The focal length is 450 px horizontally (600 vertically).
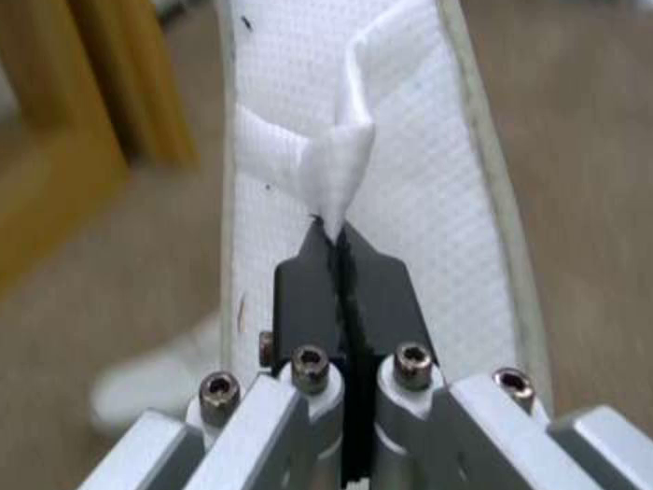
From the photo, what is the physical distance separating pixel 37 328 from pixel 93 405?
0.22 metres

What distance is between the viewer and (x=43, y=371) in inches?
25.54

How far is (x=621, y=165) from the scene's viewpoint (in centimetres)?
72.0

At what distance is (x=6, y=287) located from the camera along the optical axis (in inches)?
29.27

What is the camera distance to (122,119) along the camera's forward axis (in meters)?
0.92

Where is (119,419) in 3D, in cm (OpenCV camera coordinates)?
(-25.9, 16.4, 54.4)

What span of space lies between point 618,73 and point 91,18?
3.280 feet

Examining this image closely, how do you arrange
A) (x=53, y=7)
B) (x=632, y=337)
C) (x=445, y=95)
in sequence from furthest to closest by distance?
(x=53, y=7) → (x=632, y=337) → (x=445, y=95)

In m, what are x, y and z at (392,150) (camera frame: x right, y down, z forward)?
(0.024, -0.026, 0.169)

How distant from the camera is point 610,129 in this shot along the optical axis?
783 millimetres

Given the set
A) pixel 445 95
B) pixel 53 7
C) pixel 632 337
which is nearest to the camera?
pixel 445 95

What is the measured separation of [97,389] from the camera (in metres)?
0.60

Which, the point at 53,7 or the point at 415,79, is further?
the point at 53,7

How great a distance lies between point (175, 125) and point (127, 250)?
20.4cm

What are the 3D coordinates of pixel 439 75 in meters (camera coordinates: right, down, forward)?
(0.042, -0.048, 0.172)

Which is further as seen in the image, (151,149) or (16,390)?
(151,149)

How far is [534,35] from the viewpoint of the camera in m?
1.06

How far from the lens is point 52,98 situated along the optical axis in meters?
0.89

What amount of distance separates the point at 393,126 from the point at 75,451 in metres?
0.57

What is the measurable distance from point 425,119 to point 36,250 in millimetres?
832

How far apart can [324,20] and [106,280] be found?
709mm

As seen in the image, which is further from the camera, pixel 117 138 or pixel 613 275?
pixel 117 138

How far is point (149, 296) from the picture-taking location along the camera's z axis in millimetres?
718
